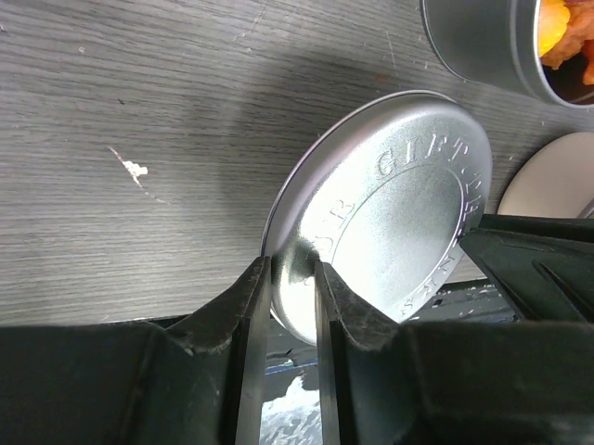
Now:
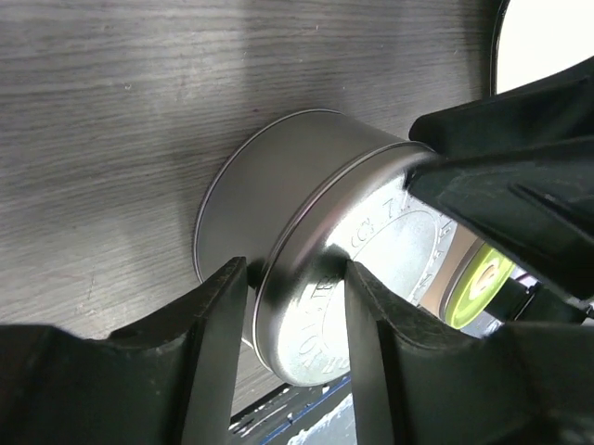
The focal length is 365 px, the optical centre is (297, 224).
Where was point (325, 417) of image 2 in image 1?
hidden
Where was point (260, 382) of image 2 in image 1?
hidden
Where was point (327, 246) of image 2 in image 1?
moved
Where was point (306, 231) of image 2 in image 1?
moved
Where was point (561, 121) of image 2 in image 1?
out of view
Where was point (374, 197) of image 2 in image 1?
moved
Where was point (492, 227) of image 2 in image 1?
moved
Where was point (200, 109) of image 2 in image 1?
out of view
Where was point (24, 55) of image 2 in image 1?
out of view
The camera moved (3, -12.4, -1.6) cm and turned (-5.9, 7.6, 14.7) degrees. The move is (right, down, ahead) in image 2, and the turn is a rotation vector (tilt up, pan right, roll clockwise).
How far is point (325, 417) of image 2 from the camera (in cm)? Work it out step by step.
Same point in image 1: hidden, so can't triangulate
Depth by eye: about 42.2 cm
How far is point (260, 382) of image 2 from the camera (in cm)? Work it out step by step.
Same point in image 1: hidden, so can't triangulate
Depth by eye: about 29.4 cm
